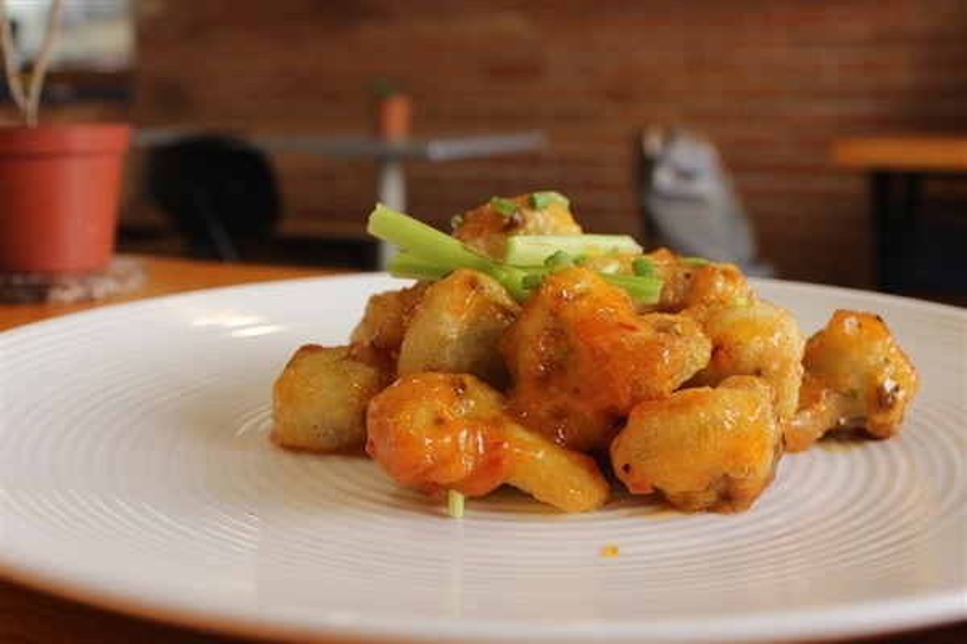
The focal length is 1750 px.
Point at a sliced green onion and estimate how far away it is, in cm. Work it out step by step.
Pixel: (440, 248)
Opposite edges: (369, 216), (526, 290)
Size in the image = √((526 - 369)² + (290 - 216)²) = 174 px
Physical size ≈ 4.6 cm
Depth = focal length · physical size / size in the image = 1750 · 4.6 / 174 = 46.3 cm
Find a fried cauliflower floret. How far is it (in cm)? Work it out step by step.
Pixel: (473, 443)
Opposite edges: (369, 408), (608, 491)
Size in the image = √((608 - 369)² + (491 - 408)²) = 253 px
Physical size ≈ 5.9 cm
Depth = focal length · physical size / size in the image = 1750 · 5.9 / 253 = 40.8 cm
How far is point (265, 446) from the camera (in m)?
0.446
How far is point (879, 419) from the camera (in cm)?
44.9
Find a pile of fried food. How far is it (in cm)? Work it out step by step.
Pixel: (587, 375)
Opposite edges: (287, 366), (916, 380)
Size in the image = √((916 - 287)² + (380 - 366)²) = 629 px
Physical size ≈ 15.1 cm
Depth = focal length · physical size / size in the image = 1750 · 15.1 / 629 = 42.0 cm
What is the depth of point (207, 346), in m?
0.529
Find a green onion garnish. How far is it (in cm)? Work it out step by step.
Pixel: (516, 280)
Opposite edges: (368, 229), (658, 280)
Size in the image = √((658 - 368)² + (280 - 229)²) = 294 px
Physical size ≈ 7.9 cm
Depth = focal length · physical size / size in the image = 1750 · 7.9 / 294 = 47.0 cm
